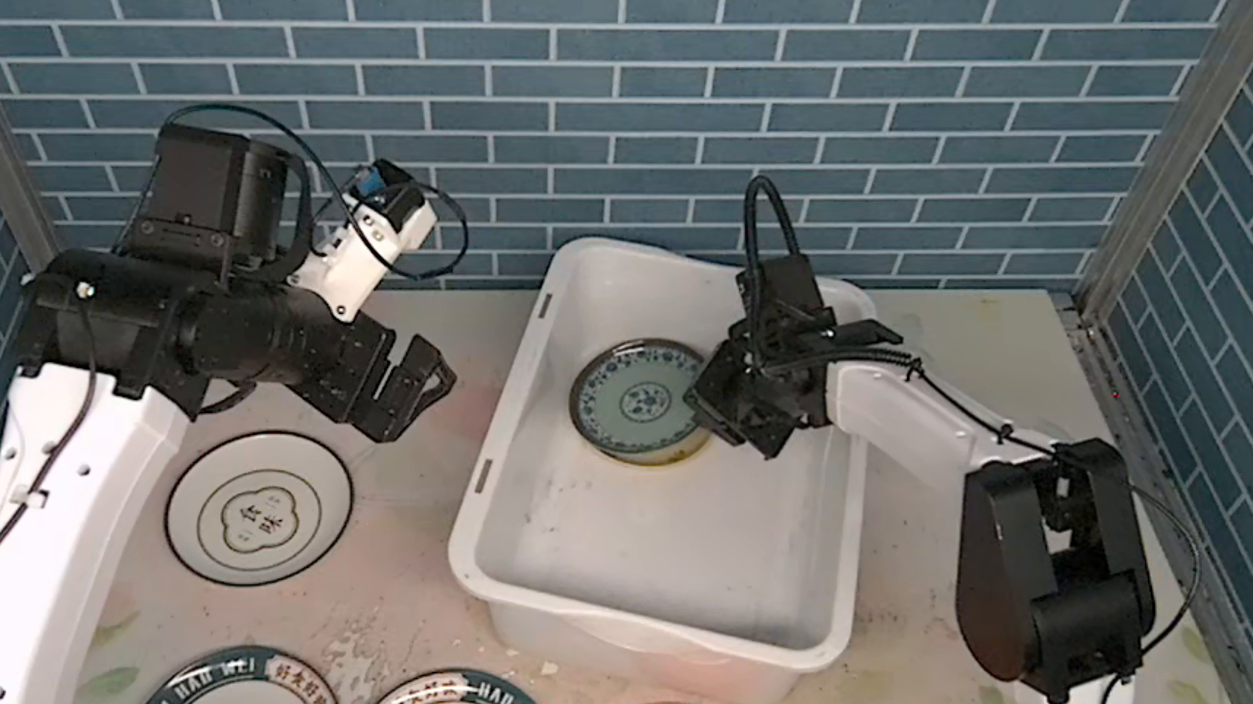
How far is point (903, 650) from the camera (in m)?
0.968
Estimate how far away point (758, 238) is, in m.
0.871
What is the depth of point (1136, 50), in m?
1.036
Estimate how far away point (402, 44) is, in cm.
102.6
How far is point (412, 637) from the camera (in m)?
0.962
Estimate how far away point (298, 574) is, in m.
0.974
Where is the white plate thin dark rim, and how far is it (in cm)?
(263, 506), 104.8 cm
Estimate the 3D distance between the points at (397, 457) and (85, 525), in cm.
64.0
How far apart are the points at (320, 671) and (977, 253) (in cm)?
85.4
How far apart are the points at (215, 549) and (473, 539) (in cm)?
30.5
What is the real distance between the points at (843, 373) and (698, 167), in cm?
43.4
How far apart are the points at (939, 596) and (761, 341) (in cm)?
33.2
